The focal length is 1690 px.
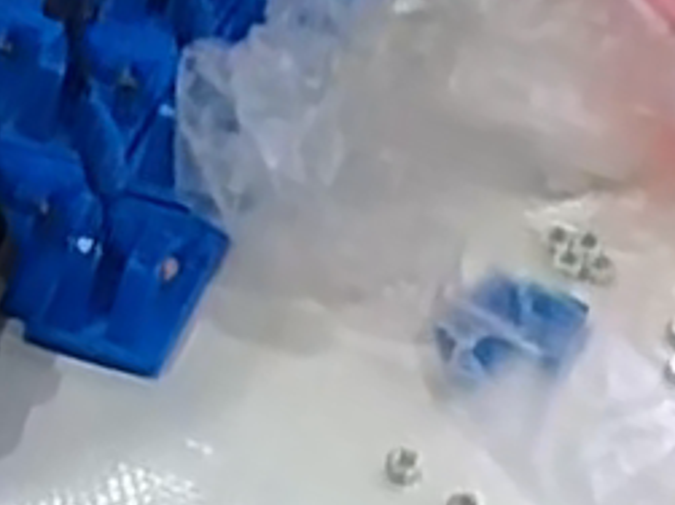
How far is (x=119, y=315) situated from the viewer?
0.384 metres

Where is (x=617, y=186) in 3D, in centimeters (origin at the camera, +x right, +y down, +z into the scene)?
(6.7, -1.6, 40.4)

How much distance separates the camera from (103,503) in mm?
361

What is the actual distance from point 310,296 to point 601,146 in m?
0.077

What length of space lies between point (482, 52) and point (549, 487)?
0.095 metres

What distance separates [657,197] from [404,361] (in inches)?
2.96

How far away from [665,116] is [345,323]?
87mm

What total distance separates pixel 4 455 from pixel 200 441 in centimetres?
4.3

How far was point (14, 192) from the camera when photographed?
398mm

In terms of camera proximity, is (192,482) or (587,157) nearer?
(192,482)

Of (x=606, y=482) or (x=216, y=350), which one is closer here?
(x=606, y=482)

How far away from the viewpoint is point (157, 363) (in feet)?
1.264

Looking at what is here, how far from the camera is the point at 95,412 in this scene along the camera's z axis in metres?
0.379

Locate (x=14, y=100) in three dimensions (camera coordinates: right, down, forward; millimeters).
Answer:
(-83, -39, 435)

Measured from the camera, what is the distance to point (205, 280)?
15.54 inches

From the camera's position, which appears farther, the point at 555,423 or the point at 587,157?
the point at 587,157

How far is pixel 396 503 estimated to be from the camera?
35.7cm

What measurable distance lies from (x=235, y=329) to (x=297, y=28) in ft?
0.230

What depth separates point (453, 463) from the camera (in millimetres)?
362

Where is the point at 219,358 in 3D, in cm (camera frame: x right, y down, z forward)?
(-2.7, 2.4, 38.5)

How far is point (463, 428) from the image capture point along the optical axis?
0.367m
